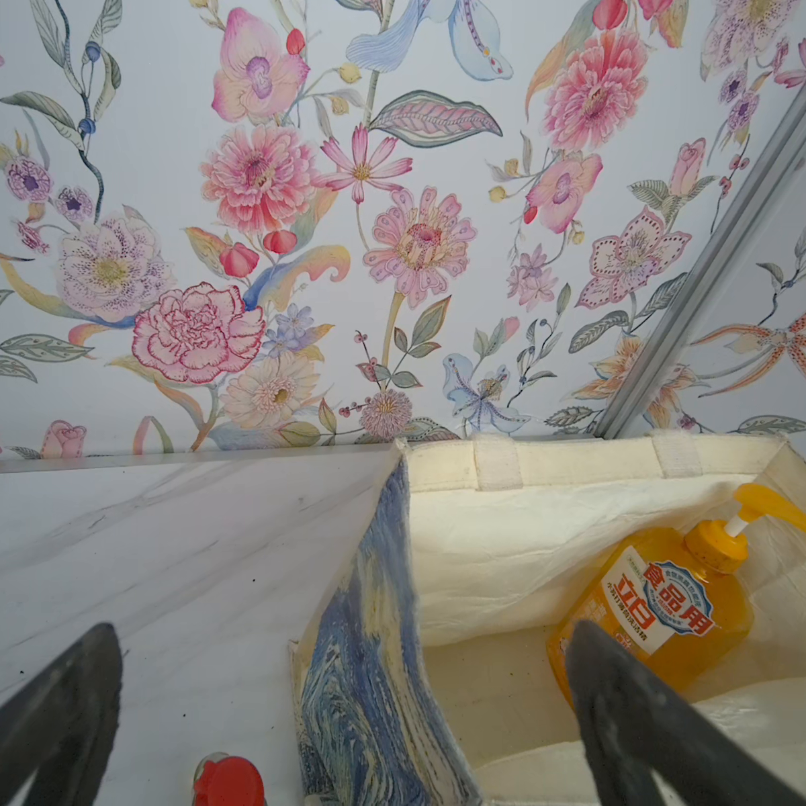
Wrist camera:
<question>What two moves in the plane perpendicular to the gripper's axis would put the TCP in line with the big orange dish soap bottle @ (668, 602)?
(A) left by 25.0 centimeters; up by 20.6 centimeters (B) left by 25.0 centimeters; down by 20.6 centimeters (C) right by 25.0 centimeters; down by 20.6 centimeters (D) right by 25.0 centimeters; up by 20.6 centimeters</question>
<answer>C</answer>
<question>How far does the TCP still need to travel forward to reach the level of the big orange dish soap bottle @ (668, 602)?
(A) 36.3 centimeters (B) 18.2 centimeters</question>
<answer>B</answer>
